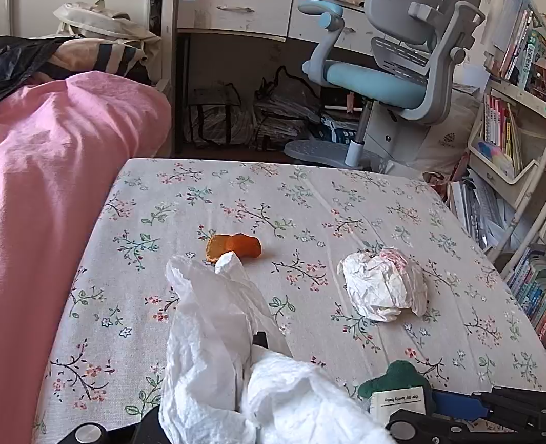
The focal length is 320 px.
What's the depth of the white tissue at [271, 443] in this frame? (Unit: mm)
63
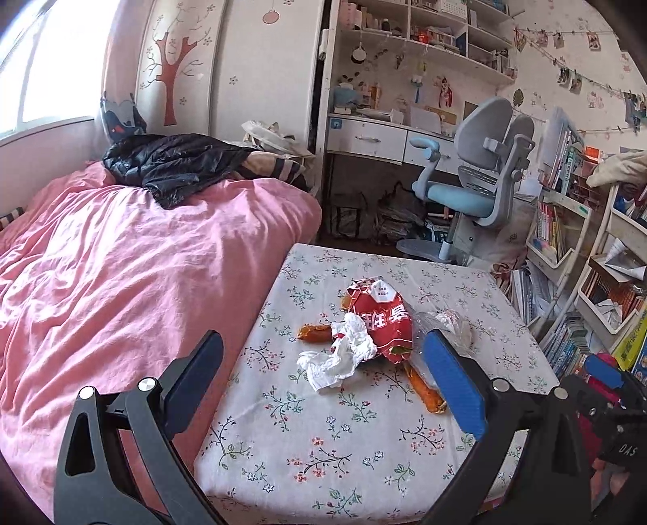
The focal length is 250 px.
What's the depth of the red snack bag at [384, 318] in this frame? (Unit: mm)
312
